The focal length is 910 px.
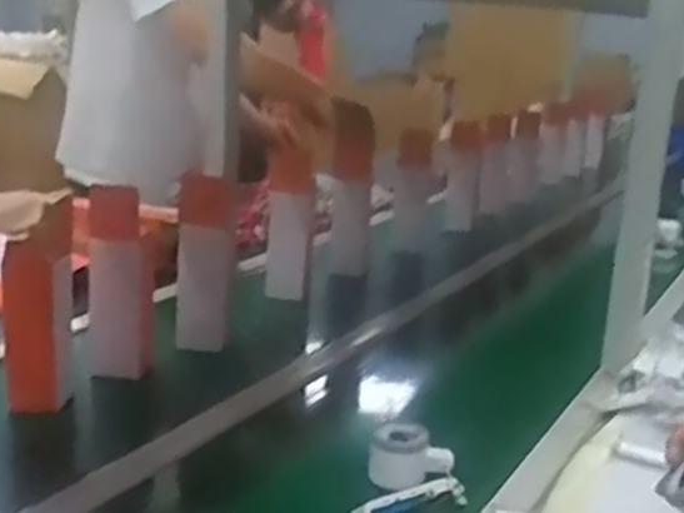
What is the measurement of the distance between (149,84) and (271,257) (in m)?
0.52

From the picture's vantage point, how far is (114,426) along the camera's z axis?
117.5 cm

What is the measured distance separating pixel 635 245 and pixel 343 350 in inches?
23.10

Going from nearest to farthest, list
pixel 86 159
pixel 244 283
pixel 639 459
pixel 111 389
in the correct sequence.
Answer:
pixel 639 459 → pixel 111 389 → pixel 244 283 → pixel 86 159

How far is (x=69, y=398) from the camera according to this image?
1040 mm

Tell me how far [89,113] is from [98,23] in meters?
0.19

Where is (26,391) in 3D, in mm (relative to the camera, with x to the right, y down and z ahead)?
(-339, 145, 993)

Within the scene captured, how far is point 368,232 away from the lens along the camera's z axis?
1.62 m

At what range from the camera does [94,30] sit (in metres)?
1.76

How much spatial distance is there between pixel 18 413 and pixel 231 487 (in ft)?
1.90

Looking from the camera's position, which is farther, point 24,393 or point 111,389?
point 111,389

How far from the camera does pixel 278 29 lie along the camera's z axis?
2.65 meters

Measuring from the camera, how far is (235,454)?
1.51 metres

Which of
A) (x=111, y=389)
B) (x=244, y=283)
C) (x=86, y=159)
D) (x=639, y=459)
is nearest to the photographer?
(x=639, y=459)

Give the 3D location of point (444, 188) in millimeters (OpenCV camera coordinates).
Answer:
(225, -150, 1981)

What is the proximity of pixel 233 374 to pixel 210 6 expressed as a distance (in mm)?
670

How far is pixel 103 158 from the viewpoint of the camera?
1843 mm

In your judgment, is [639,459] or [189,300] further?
[189,300]

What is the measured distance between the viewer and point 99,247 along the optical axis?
3.526ft

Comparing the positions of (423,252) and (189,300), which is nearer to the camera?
(189,300)

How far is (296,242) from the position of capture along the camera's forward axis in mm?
1432

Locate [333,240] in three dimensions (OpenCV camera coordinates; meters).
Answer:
(-0.015, -0.028, 1.604)

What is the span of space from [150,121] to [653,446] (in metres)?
1.20
